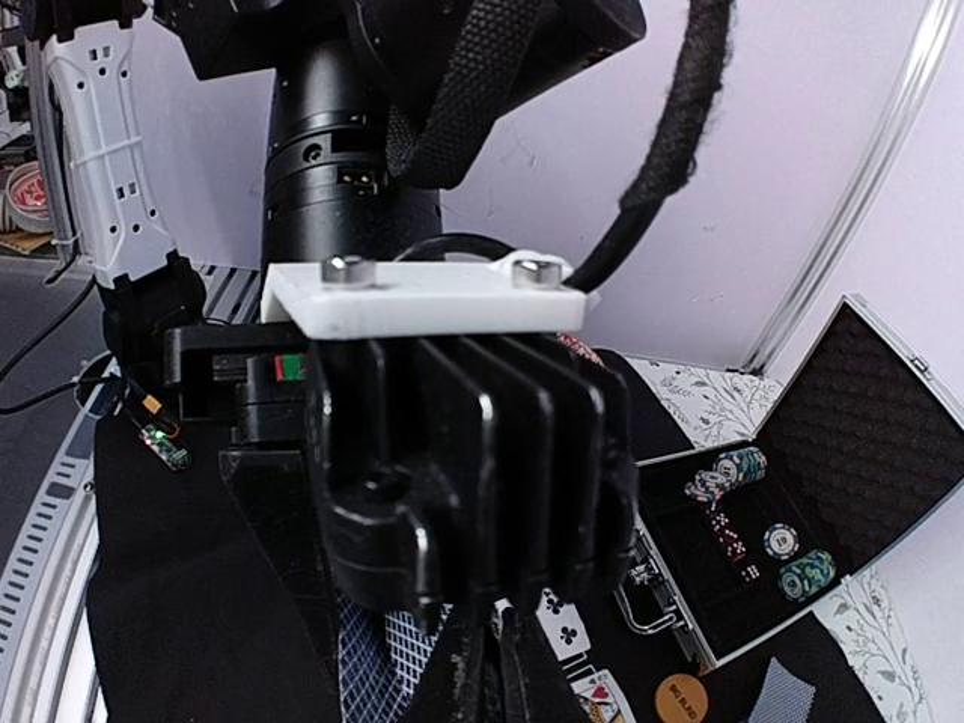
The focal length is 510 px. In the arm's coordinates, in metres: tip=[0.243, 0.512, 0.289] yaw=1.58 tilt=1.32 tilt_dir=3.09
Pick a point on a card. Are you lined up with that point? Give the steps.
Card: pixel (600, 696)
Going straight down, the gripper lands at: (491, 620)
Error right in the picture ≈ 0.148 m
Error up in the picture ≈ 0.044 m, after correcting for the viewing angle (in raw pixels, the point is below the landing spot)
Picture right, in the arm's axes = (cos(yaw), sin(yaw)) = (cos(1.58), sin(1.58)) = (-0.009, 1.000)
Picture up, in the arm's axes = (-sin(yaw), cos(yaw)) = (-1.000, -0.009)
Move = error right * picture right + error up * picture up = 0.148 * (-0.009, 1.000) + 0.044 * (-1.000, -0.009) = (-0.045, 0.148) m
New position = tip + move = (0.243, 0.512) + (-0.045, 0.148) = (0.198, 0.660) m
Length of the move = sqrt((-0.045)^2 + 0.148^2) = 0.155 m
Lined up (within 0.02 m)? 0.155 >= 0.02, so no
